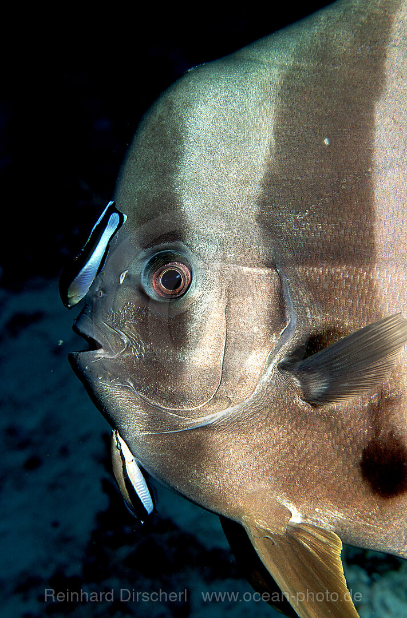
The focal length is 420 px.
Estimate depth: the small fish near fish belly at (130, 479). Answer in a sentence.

The small fish near fish belly at (130, 479) appears at a camera distance of 0.223m.

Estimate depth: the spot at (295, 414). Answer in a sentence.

The spot at (295, 414) appears at a camera distance of 0.213m.

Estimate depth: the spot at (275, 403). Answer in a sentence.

The spot at (275, 403) appears at a camera distance of 0.213m.

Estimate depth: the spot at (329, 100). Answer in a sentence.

The spot at (329, 100) appears at a camera distance of 0.214m.

